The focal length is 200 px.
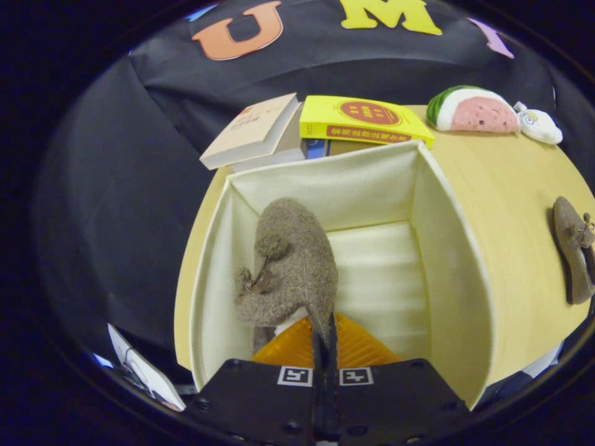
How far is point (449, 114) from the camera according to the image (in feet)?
0.94

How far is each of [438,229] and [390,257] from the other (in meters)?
0.10

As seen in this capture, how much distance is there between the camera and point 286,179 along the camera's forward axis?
0.19 metres

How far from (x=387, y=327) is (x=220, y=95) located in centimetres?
88.5

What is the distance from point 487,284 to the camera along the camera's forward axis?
6.5cm

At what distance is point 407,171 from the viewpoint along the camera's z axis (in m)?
0.16

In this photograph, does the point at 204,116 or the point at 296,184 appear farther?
the point at 204,116

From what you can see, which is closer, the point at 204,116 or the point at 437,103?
the point at 437,103

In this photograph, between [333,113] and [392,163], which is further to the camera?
[333,113]

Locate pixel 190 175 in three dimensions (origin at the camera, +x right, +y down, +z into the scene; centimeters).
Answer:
(-48.4, -23.6, 77.1)

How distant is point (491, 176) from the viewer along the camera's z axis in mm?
236

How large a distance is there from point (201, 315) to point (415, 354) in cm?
22.7

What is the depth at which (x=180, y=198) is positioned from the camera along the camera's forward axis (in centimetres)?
75.0

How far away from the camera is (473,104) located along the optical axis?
23.3 centimetres

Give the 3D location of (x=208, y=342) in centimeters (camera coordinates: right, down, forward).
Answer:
(-7.7, 10.6, 11.9)

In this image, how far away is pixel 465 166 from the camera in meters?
0.27

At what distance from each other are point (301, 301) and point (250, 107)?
61.1cm

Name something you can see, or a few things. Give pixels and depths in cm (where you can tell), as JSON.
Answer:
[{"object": "small white toy", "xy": [541, 126]}, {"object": "storage box", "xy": [454, 260], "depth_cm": 10.9}, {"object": "watermelon-slice plush", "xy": [476, 110], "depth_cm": 23.8}, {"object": "worktop", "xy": [513, 204]}]
